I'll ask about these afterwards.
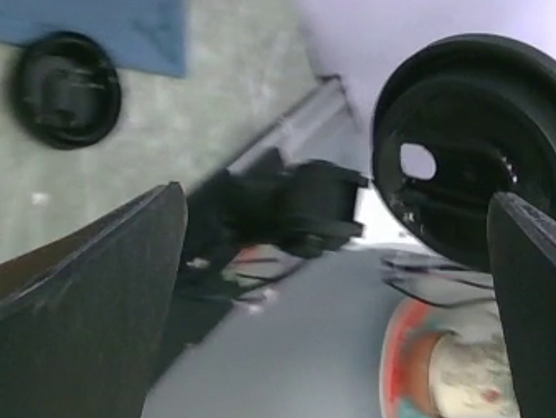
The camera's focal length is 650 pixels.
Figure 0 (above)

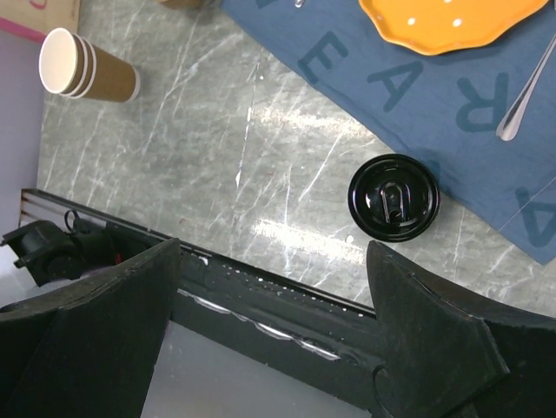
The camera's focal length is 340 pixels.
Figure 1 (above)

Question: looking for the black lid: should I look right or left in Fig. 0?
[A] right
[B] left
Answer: [B] left

